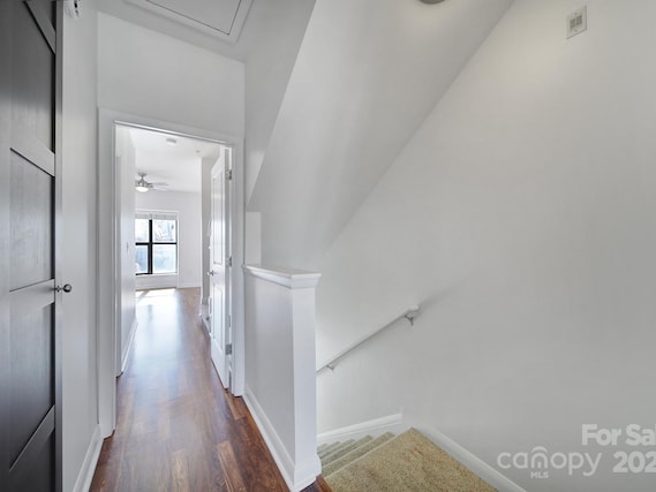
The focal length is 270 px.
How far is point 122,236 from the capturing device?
264cm

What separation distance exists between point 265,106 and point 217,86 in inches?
25.3

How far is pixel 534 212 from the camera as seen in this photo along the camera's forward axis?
52.5 inches

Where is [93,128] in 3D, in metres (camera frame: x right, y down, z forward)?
(-1.37, -0.69, 1.60)

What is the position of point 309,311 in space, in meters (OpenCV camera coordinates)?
(-0.09, 0.34, 1.37)

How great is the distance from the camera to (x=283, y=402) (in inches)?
57.0

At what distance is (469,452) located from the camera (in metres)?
1.59

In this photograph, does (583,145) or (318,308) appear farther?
(318,308)

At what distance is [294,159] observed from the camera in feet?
5.89

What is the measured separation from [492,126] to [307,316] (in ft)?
4.83

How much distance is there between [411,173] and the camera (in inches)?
78.7

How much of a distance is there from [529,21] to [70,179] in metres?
2.34

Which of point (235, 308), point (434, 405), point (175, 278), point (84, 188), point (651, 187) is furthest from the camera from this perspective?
point (175, 278)

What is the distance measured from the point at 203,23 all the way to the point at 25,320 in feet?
6.28

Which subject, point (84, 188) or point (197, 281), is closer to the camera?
point (84, 188)

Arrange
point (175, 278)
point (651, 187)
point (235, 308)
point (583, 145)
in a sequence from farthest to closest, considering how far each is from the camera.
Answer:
point (175, 278) > point (235, 308) > point (583, 145) > point (651, 187)

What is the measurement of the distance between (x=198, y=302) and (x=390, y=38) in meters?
5.63

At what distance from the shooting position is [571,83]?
1.20m

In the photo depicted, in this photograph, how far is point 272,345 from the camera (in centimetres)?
158

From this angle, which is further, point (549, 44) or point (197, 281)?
point (197, 281)

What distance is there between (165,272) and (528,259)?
326 inches

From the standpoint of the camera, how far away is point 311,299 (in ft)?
4.53

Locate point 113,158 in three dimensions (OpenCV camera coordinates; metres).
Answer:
(-1.37, -0.56, 1.74)
